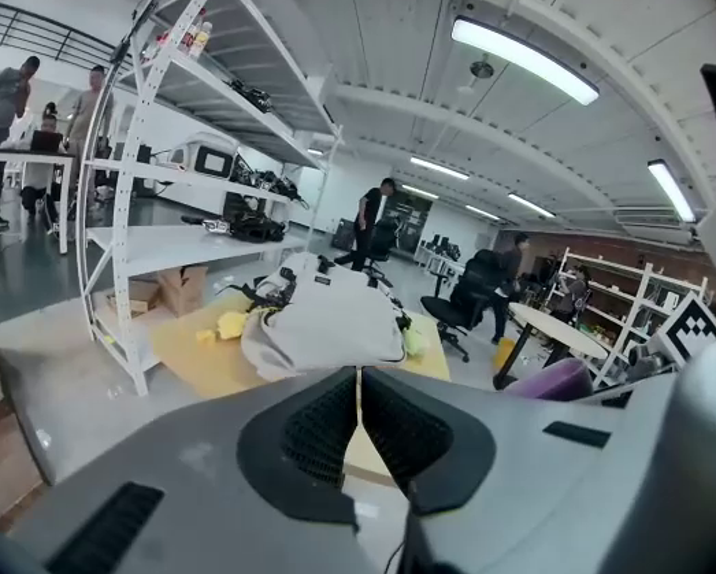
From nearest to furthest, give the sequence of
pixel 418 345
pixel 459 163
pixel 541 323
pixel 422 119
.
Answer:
pixel 418 345
pixel 541 323
pixel 422 119
pixel 459 163

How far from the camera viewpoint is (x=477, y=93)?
1642 millimetres

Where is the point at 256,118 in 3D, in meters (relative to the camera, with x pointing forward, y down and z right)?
(0.838, -0.896, -0.549)

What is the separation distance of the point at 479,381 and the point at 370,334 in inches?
75.94

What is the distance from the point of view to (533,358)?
249.4 centimetres

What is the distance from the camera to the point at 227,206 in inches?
143.60

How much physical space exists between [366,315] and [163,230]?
1376mm

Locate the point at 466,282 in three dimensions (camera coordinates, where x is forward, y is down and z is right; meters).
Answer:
(2.135, -0.030, 1.184)

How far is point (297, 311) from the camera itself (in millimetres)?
421

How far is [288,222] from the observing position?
2.47 metres

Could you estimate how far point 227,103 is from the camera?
722 mm

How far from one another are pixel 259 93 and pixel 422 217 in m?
4.87

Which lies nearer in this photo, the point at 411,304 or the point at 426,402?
the point at 426,402

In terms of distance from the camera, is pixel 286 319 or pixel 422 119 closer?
pixel 286 319

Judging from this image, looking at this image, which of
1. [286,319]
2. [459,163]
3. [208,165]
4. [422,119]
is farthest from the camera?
[459,163]

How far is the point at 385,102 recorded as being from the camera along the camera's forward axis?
2.27m

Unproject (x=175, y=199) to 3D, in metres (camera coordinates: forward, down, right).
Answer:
(3.501, -1.880, -4.107)

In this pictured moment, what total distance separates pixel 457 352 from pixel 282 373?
2.30 meters

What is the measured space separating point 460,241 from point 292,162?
4.53 m

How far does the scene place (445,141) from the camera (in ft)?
10.25

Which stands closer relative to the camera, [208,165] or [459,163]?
[208,165]

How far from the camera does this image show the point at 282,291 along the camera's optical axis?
21.26 inches

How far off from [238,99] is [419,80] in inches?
94.43
